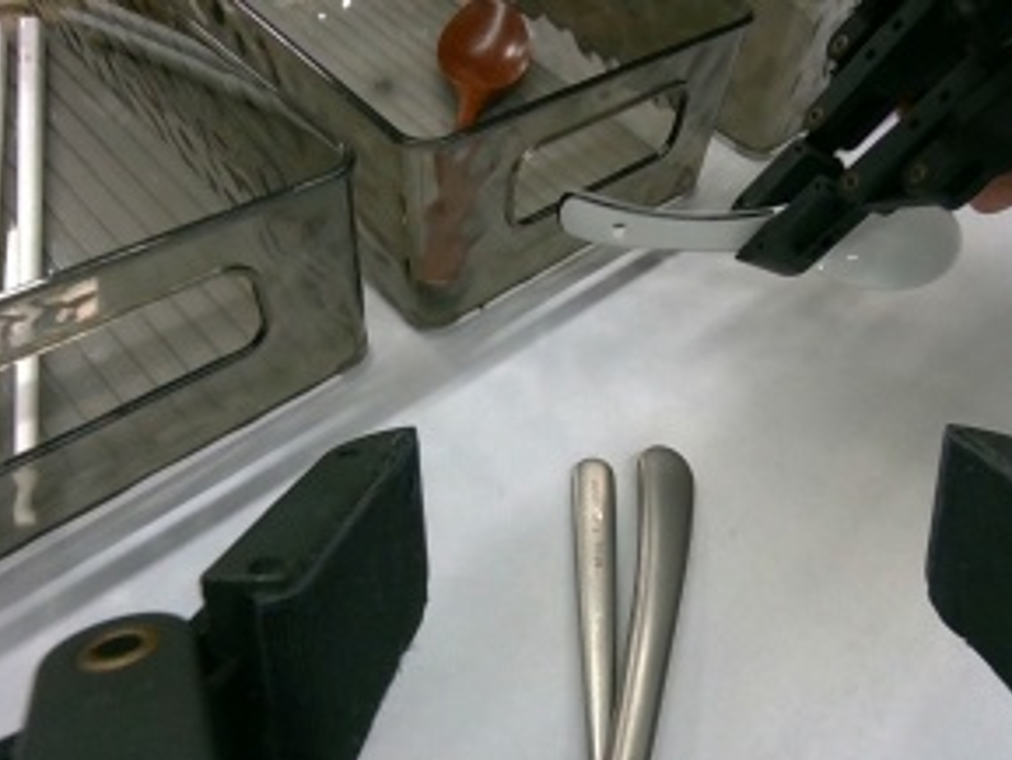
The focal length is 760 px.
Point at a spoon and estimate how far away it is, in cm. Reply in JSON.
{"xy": [481, 40], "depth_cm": 33.2}
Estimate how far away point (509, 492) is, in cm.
23.3
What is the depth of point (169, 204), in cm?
27.5
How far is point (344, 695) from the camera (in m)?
0.076
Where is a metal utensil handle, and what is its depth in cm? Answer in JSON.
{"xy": [590, 471], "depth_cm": 23.9}
